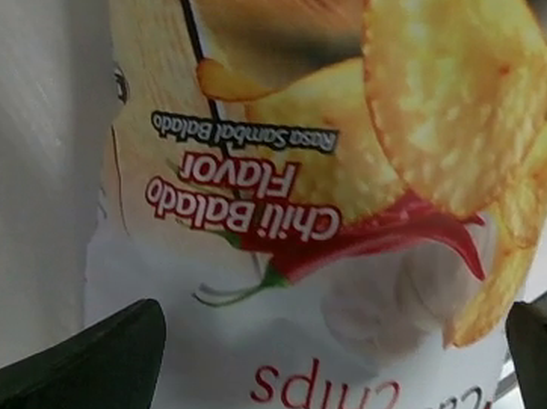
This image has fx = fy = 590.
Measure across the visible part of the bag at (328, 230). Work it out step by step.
Physical span ≈ 12.7 cm
Edge pixels: (100, 223), (536, 238)
Span in the image = √((536 - 100)² + (238 - 223)²) = 436 px
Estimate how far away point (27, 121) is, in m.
0.168
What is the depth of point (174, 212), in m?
0.134
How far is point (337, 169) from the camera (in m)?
0.130
